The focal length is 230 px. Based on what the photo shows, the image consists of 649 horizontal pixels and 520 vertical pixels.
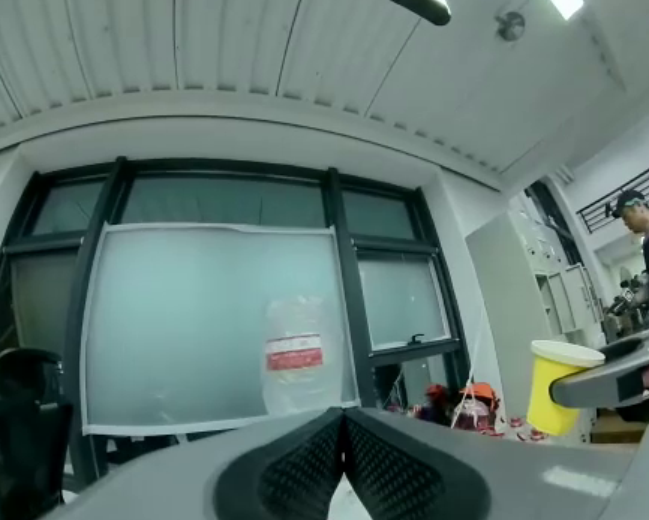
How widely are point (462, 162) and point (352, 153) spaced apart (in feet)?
4.256

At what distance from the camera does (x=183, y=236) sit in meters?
1.355

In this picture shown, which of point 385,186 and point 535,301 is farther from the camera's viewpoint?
point 385,186

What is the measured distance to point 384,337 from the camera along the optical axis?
146.2 centimetres

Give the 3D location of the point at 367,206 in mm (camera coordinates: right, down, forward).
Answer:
(397, -506, 2086)

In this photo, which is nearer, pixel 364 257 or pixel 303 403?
pixel 303 403

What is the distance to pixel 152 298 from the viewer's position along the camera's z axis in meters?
1.134

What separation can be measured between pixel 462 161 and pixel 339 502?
2.894 metres

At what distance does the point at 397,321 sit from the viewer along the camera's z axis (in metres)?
1.555

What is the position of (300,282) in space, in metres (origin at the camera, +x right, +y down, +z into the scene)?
(-0.158, 0.144, 1.472)

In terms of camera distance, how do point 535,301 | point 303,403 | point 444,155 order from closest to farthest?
point 303,403
point 535,301
point 444,155

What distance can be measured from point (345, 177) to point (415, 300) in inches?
47.61

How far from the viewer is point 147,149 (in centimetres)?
140.2

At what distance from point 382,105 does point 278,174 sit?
1.026 m

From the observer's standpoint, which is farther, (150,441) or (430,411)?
(430,411)

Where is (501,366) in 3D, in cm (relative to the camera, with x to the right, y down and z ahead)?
(124.5, 70.5, 120.9)

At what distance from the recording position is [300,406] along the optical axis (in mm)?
577

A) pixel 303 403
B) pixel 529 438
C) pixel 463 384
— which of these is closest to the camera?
pixel 303 403

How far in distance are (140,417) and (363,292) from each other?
1.581 m

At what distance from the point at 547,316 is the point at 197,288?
2.128 m

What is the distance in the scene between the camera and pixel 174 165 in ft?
5.069

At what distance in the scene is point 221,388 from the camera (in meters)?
1.054

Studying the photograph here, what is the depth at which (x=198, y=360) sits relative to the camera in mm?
1080
